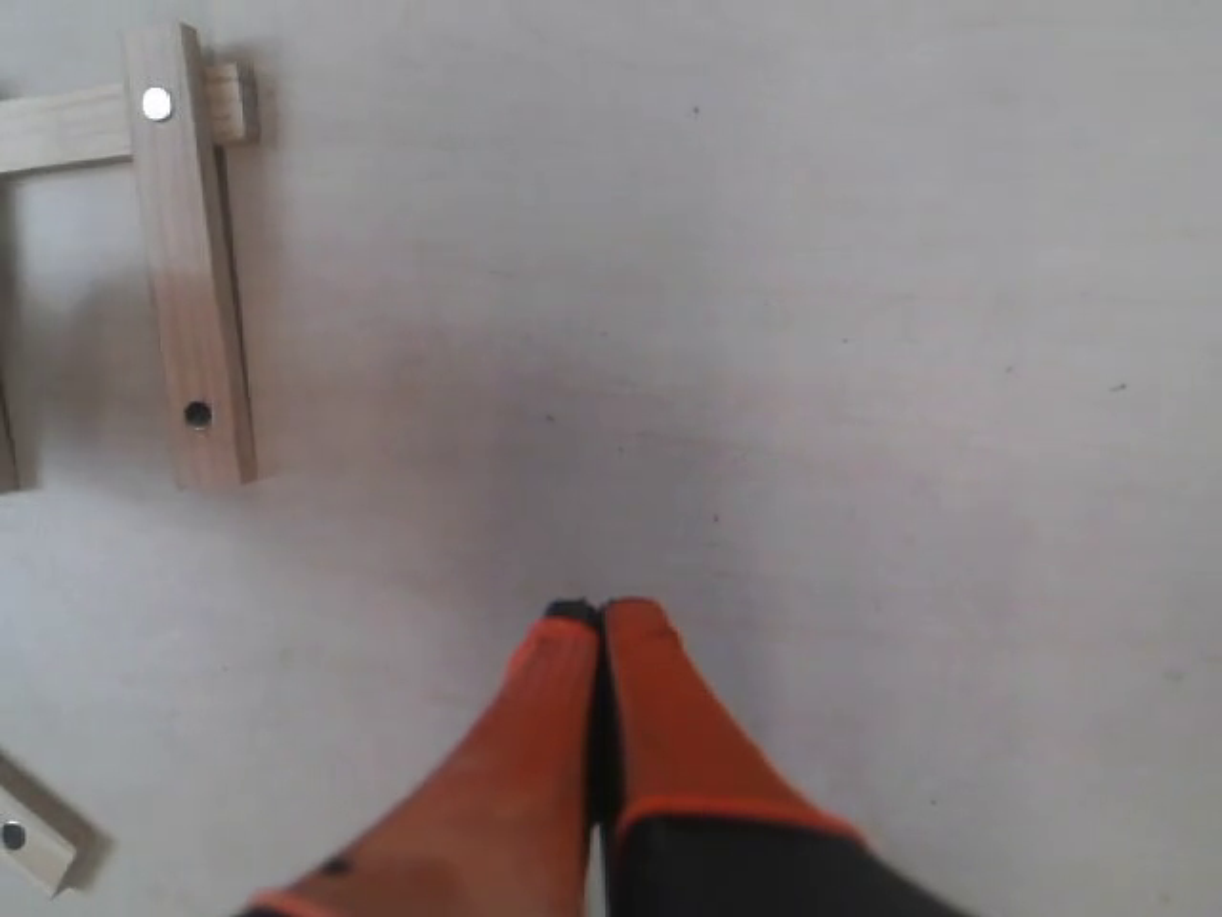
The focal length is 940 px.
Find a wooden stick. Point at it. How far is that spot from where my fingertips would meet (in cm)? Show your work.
Where the fingertips would meet: pixel (604, 668), depth ~ 12.0 cm
Wooden stick: pixel (172, 148), depth ~ 23.1 cm
Forward = object depth - fingertip depth = 23.1 - 12.0 = 11.1 cm
Right of the fingertips ~ -10.5 cm
Down from the fingertips ~ -9.8 cm
Distance = sqrt(forward**2 + right**2 + down**2) = sqrt(11.1**2 + (-10.5)**2 + (-9.8)**2) = 18.2 cm
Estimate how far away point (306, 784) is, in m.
0.243
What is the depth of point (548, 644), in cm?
10.1
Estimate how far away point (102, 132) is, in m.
0.243
